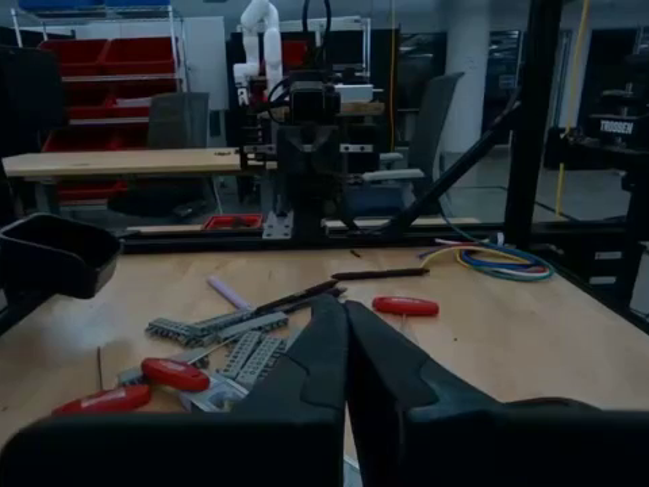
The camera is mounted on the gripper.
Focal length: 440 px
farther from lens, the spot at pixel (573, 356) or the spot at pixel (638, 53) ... the spot at pixel (638, 53)
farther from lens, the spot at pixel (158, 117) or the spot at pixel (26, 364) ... the spot at pixel (158, 117)
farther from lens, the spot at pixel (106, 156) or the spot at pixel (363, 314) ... the spot at pixel (106, 156)
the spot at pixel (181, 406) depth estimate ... 36.7 centimetres
